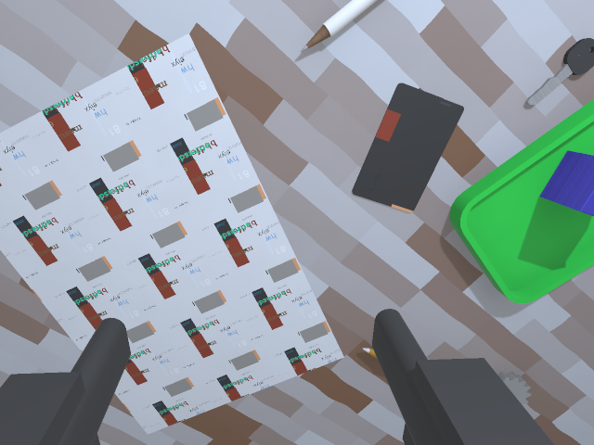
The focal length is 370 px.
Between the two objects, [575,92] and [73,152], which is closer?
[73,152]

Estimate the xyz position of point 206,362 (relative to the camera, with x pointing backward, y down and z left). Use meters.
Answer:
(-0.329, 0.129, 0.084)

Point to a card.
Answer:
[406,147]

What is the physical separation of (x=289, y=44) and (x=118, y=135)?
136mm

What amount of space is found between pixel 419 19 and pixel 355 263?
0.603 ft

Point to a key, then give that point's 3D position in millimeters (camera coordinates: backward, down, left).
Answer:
(573,65), at (-277, -110, -191)

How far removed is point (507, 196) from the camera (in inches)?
12.06

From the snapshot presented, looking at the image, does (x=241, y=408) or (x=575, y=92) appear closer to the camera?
(x=575, y=92)

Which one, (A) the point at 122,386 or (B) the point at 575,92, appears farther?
(A) the point at 122,386

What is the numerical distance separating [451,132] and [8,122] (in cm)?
31.9

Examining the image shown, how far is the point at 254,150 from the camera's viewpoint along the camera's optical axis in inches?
10.61

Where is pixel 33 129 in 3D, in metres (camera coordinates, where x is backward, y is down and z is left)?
(-0.242, -0.066, 0.187)

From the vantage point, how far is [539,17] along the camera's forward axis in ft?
0.872

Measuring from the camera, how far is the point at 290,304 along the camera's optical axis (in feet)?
1.047

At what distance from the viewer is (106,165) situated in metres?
0.258

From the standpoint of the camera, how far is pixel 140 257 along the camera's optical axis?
0.286 metres

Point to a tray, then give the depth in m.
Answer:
(547,229), 0.322 m

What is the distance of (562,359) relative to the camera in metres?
0.379

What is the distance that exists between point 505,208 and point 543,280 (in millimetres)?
79

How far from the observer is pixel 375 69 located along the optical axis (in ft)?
0.859
